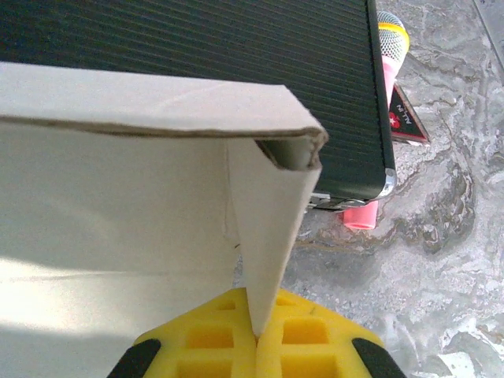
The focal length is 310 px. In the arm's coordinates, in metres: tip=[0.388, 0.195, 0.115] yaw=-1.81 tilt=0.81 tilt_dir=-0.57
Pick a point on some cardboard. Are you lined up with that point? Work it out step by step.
Cardboard: pixel (140, 180)
Spot straight below the gripper: (216, 300)
Gap right in the picture ≈ -0.038 m
Gap up in the picture ≈ 0.045 m
Picture right, in the arm's axes = (cos(yaw), sin(yaw)) = (cos(-1.81), sin(-1.81)) = (-0.237, -0.972)
Picture up, in the arm's axes = (-sin(yaw), cos(yaw)) = (0.972, -0.237)
Move = gap right × picture right + gap up × picture up = -0.038 × (-0.237, -0.972) + 0.045 × (0.972, -0.237) = (0.053, 0.026) m
Goal = tip + move = (0.388, 0.195) + (0.053, 0.026) = (0.441, 0.221) m
Distance to move = √(0.053² + 0.026²) = 0.059 m
Lined up (within 0.02 m)? 0.059 ≥ 0.02, so no
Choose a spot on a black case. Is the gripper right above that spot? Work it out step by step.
Black case: pixel (316, 47)
Spot straight below the gripper: (216, 300)
Gap right in the picture ≈ 0.051 m
Gap up in the picture ≈ 0.138 m
Picture right, in the arm's axes = (cos(yaw), sin(yaw)) = (cos(-1.81), sin(-1.81)) = (-0.237, -0.972)
Picture up, in the arm's axes = (-sin(yaw), cos(yaw)) = (0.972, -0.237)
Move = gap right × picture right + gap up × picture up = 0.051 × (-0.237, -0.972) + 0.138 × (0.972, -0.237) = (0.122, -0.082) m
Goal = tip + move = (0.388, 0.195) + (0.122, -0.082) = (0.510, 0.113) m
Distance to move = √(0.122² + (-0.082)²) = 0.147 m
Lined up (within 0.02 m)? 0.147 ≥ 0.02, so no
